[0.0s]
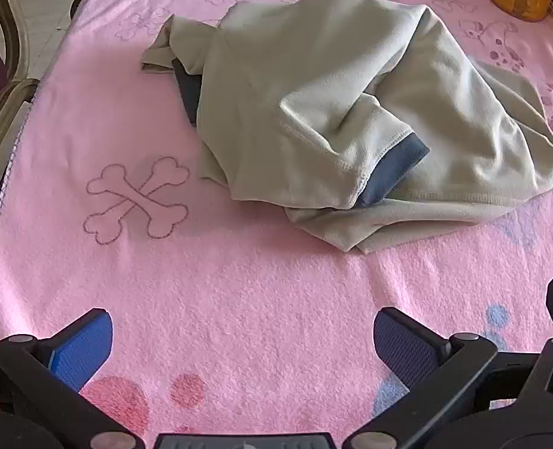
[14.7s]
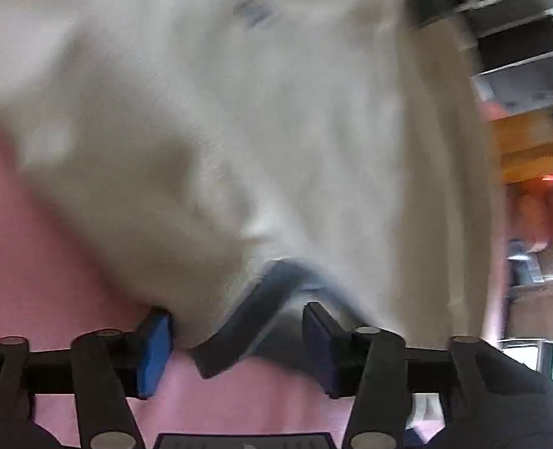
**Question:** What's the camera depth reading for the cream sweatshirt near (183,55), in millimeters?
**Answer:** Looks like 194 millimetres.

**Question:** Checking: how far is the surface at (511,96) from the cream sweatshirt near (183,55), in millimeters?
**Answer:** Around 2494 millimetres.

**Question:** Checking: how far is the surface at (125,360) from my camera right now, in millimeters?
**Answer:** It's 95 millimetres away.

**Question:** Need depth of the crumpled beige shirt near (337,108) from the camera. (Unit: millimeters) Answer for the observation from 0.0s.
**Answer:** 307 millimetres, roughly.

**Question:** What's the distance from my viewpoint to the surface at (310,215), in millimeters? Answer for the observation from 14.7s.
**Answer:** Depth: 245 millimetres.

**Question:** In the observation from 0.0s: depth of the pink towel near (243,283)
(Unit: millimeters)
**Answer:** Maybe 300 millimetres.

